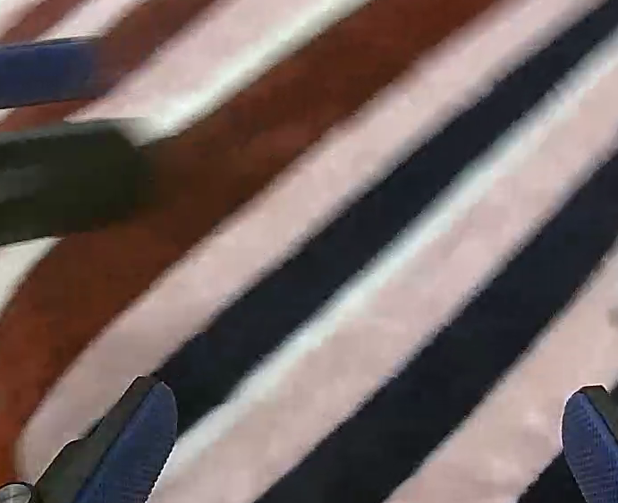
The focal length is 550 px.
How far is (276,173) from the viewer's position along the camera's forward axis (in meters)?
0.261

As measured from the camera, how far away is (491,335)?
201mm

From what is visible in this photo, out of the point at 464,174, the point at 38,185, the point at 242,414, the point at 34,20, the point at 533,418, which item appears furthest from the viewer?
the point at 34,20

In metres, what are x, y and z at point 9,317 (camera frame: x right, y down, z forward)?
(-0.161, 0.035, 0.263)

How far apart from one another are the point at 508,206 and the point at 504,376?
75 millimetres

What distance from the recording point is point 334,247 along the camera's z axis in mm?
235

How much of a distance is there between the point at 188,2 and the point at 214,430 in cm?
29.1

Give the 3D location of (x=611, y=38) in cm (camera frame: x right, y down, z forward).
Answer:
(16.7, -12.0, 25.8)

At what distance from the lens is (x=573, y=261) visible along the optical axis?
205 mm

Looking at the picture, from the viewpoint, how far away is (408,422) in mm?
193

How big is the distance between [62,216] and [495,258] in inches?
6.78

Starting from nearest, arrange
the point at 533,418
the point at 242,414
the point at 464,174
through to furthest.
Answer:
the point at 533,418
the point at 242,414
the point at 464,174

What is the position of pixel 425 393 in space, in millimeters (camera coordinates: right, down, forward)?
(42, 53, 197)

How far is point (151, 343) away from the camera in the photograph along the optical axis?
0.758 feet

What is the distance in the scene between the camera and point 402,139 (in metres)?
0.254

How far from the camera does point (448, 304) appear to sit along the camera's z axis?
0.211 m

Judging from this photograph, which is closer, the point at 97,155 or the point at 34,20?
the point at 97,155

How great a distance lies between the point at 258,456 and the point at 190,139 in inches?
6.60

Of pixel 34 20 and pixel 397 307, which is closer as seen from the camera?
pixel 397 307

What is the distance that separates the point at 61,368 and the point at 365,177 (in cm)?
16.8

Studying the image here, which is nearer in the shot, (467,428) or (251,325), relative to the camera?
(467,428)

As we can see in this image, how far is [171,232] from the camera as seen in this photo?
0.845 feet

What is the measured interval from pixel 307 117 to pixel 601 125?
14.6cm
